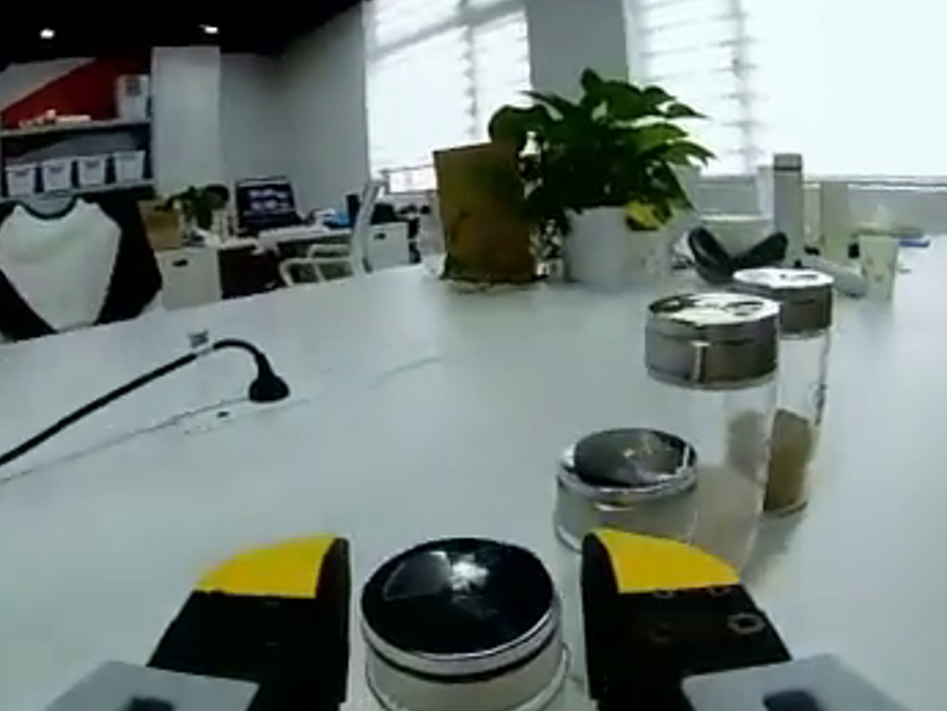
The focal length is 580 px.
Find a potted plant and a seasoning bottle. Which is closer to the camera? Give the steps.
Potted plant: at (602, 155), depth ≈ 91.0 cm
Seasoning bottle: at (802, 292), depth ≈ 23.3 cm
Compare the depths: 23.3 < 91.0
Closer: seasoning bottle
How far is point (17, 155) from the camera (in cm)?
353.2
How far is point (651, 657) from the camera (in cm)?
6.9
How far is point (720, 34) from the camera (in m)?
2.224
